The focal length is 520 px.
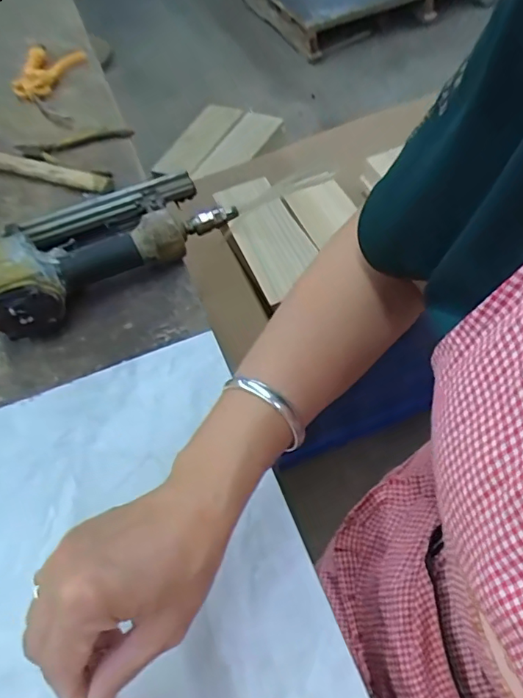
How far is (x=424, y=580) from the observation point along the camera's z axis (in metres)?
0.355

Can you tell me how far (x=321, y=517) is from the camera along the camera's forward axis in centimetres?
103.5

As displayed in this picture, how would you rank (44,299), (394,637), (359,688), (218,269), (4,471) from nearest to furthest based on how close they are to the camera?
1. (359,688)
2. (394,637)
3. (4,471)
4. (44,299)
5. (218,269)

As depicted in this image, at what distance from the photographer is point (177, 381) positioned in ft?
1.527

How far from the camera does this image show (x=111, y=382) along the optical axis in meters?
0.464

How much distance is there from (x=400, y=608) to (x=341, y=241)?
25.7cm

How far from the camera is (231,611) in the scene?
1.143ft

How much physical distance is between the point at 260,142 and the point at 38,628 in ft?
3.807

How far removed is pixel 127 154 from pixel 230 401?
550mm

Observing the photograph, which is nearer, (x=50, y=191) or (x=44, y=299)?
(x=44, y=299)

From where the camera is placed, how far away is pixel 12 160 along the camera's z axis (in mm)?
671

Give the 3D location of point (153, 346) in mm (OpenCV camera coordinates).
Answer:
(-103, -2, 495)

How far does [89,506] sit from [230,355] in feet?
1.574

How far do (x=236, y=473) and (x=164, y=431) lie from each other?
0.527 ft

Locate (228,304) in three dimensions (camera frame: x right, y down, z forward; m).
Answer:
(-0.049, -0.067, 0.786)

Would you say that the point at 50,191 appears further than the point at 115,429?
Yes

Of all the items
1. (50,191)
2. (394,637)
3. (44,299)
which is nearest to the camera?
(394,637)

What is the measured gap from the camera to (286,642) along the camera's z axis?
0.335 meters

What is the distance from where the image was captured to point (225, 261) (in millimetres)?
719

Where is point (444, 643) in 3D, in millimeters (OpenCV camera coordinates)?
(118, 191, 332)

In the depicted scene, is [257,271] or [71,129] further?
[257,271]

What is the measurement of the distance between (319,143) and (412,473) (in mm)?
785

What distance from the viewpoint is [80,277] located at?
51.4 cm
